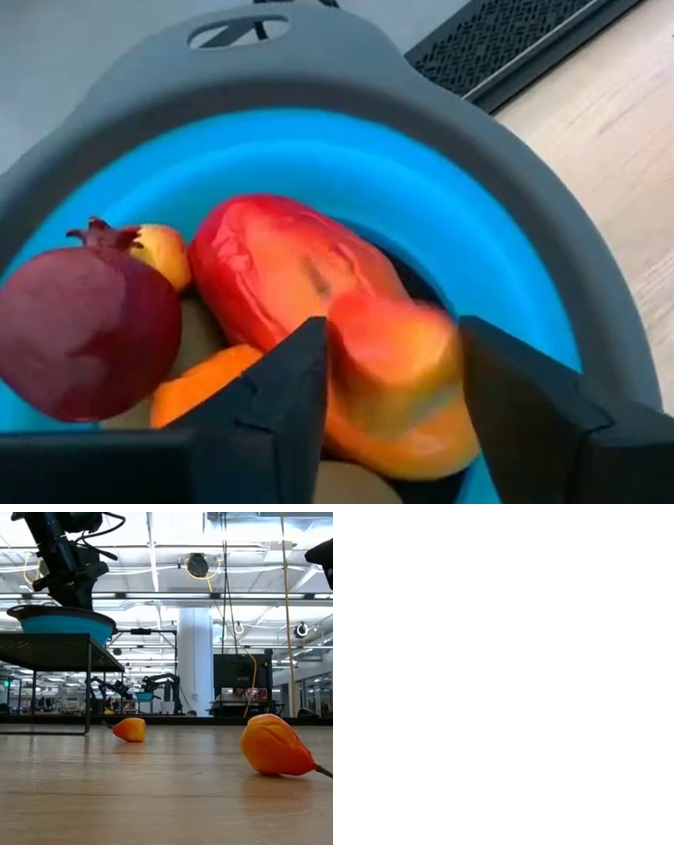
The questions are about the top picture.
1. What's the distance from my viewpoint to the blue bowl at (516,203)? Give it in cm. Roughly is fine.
12 cm, roughly.
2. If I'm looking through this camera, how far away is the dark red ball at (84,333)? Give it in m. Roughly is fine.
Its depth is about 0.11 m.
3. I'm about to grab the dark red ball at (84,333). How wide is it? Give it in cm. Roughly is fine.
Looks like 5 cm.
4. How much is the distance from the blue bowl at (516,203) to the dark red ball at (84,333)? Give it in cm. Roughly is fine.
It comes to 12 cm.
